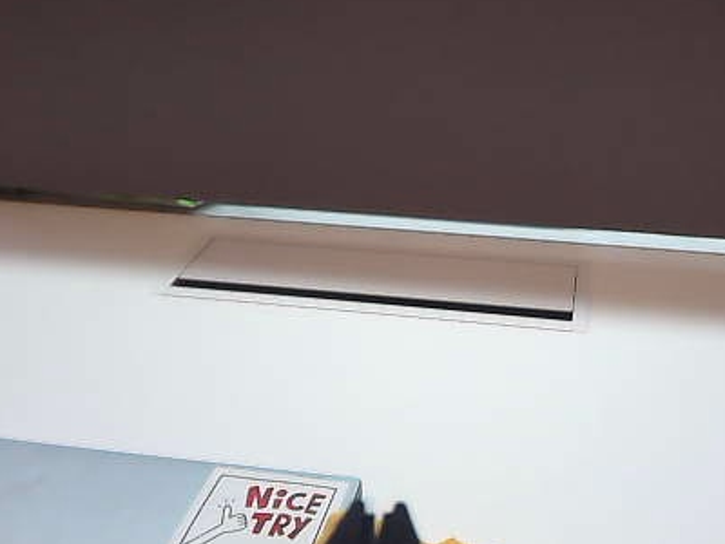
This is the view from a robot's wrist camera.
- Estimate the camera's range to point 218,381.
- Looks like 66.6 cm.
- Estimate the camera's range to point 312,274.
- Looks like 79.7 cm.
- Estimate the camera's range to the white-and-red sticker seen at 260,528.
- Looks like 50.9 cm.
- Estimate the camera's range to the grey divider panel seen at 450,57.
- Looks like 72.7 cm.
